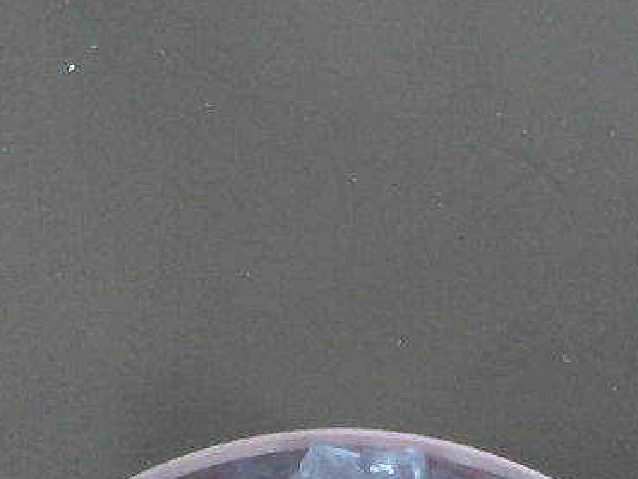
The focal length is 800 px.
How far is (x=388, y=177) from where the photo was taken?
0.870 feet

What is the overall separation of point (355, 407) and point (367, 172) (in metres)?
0.08

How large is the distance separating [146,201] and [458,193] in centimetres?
10.4

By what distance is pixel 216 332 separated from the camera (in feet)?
0.86

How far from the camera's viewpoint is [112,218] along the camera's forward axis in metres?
0.27

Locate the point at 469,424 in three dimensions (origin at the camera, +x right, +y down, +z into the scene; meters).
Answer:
(0.048, 0.059, 0.257)

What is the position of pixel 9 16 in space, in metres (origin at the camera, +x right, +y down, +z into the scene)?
(-0.105, -0.076, 0.272)

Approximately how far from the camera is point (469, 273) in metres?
0.26

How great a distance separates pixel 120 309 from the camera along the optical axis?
0.862ft

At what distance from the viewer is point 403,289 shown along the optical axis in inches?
10.30

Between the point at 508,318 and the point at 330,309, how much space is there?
0.191 ft

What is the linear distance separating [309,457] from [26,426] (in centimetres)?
12.2

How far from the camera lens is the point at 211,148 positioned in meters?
0.27

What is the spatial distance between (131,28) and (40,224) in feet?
0.24

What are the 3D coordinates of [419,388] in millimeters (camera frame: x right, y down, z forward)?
(32, 48, 259)

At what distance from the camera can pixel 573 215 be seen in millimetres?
263

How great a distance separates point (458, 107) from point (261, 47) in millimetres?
70

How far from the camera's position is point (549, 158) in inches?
10.43
